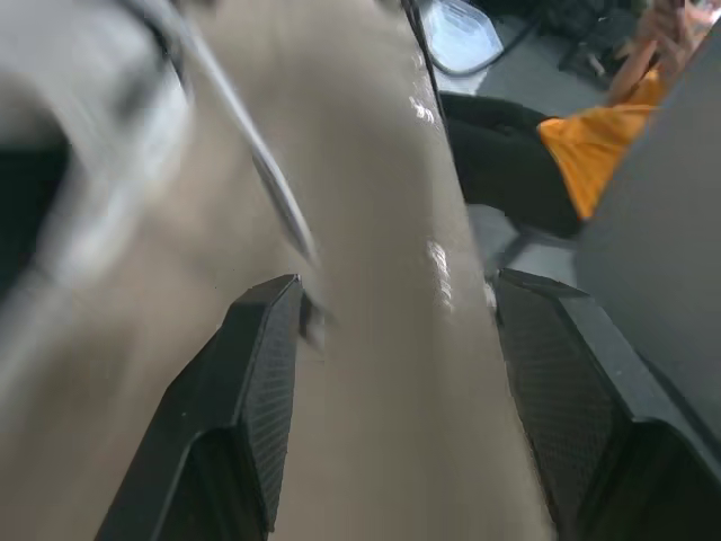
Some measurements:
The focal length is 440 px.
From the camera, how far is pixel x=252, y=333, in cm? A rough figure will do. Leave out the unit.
7

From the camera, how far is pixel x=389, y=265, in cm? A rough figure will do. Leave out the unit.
20

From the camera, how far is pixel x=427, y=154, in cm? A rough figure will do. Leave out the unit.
28

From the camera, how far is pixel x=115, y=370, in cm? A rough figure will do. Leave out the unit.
13

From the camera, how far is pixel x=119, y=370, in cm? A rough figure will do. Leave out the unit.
13

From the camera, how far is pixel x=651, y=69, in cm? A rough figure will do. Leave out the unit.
89

